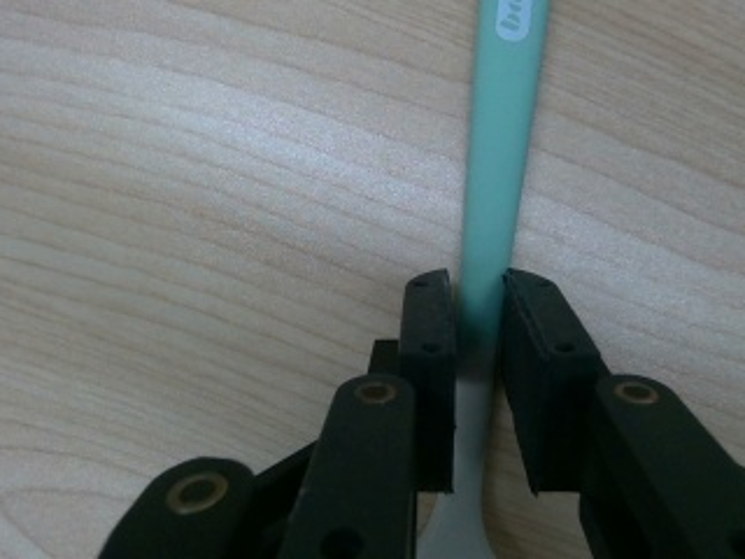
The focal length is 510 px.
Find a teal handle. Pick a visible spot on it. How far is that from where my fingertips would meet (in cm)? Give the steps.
Where the fingertips would meet: at (474, 308), depth ≈ 11.2 cm
Teal handle: at (513, 29), depth ≈ 9.1 cm
Ahead = object depth - fingertip depth = 9.1 - 11.2 = -2.1 cm
Right of the fingertips ≈ 0.5 cm
Down from the fingertips ≈ -5.2 cm
Straight-line distance = sqrt(ahead^2 + right^2 + down^2) = sqrt((-2.1)^2 + 0.5^2 + (-5.2)^2) = 5.6 cm
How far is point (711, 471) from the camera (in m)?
0.054
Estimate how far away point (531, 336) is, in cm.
7.8
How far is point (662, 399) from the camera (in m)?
0.066
